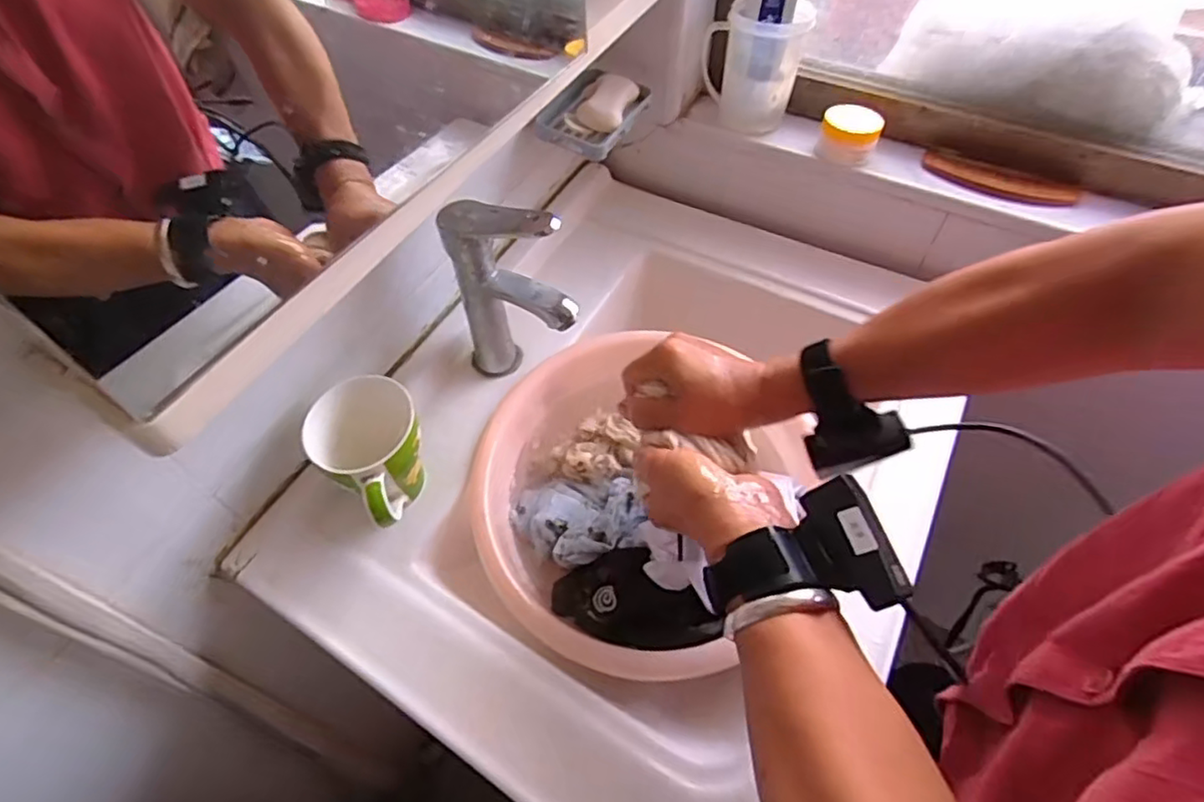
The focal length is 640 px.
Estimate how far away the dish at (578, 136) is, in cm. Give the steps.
Opposite edges: (550, 103), (627, 139)
True size ≈ 9.3 cm
Size in pixels = √((627 − 550)² + (139 − 103)²) = 85 px
Depth = focal length × true size ÷ size in pixels = 640 × 9.3 ÷ 85 = 70.0 cm
